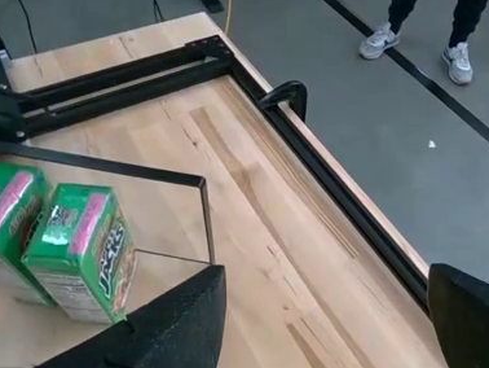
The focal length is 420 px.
**Work out how far left or right the green box seen at (x=79, y=258) is from the claw.**
left 16.1 cm

**How much further along its pointing direction must the tool tip go to reach the level of the green box seen at (x=79, y=258)?**
16.9 cm

